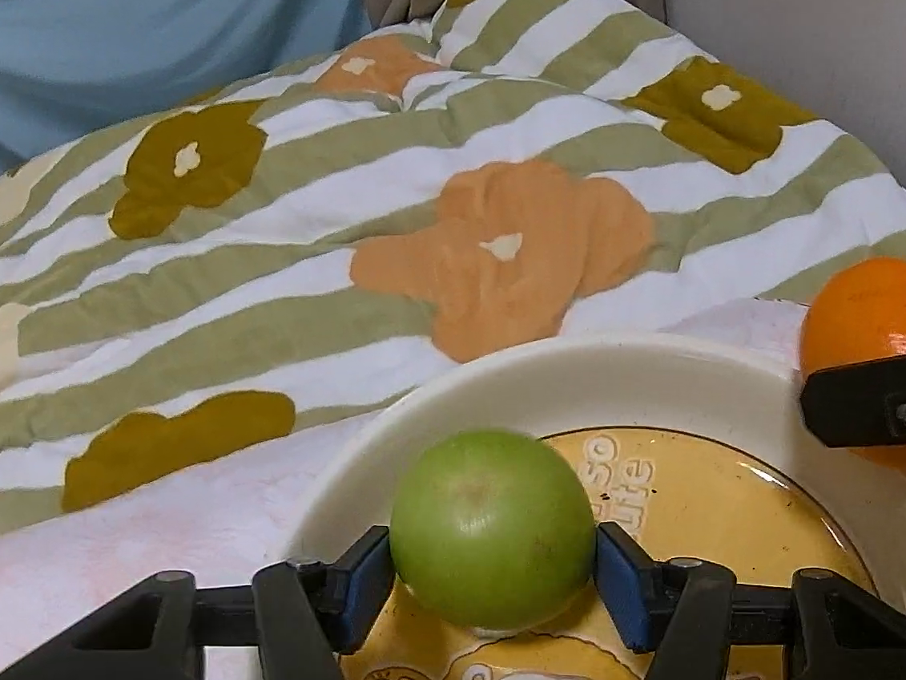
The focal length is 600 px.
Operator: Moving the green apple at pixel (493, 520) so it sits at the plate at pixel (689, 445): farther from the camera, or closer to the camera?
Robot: farther
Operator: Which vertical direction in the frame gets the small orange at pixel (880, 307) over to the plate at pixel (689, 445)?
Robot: down
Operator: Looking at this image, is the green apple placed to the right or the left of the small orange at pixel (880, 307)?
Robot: left
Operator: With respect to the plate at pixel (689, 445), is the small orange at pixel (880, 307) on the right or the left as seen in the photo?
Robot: right
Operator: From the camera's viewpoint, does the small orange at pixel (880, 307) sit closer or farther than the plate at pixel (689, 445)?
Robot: closer
